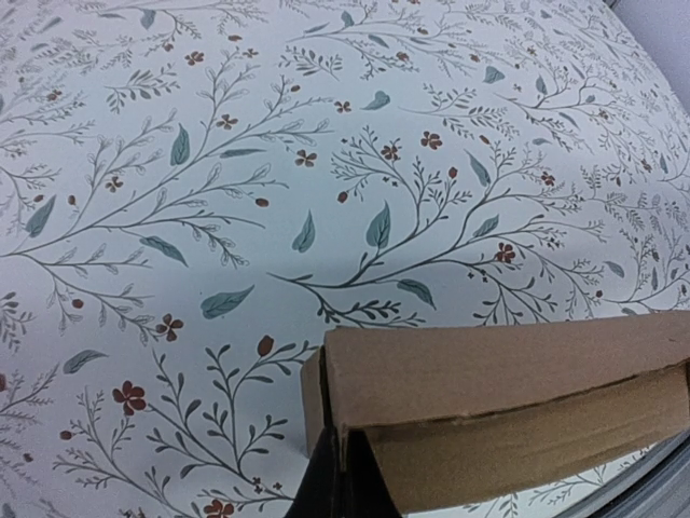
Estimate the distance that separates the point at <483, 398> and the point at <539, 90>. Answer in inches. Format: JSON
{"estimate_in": 13.5}
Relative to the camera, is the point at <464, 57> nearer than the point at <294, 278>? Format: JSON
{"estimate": false}
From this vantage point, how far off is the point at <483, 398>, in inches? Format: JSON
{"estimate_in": 2.9}
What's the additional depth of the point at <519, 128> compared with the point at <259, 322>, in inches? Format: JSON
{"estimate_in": 3.3}
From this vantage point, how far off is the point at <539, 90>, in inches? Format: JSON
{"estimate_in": 11.9}
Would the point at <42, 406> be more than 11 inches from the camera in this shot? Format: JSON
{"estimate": false}
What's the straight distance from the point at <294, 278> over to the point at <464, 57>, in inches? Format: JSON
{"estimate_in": 10.3}
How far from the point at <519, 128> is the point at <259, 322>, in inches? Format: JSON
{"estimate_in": 10.1}
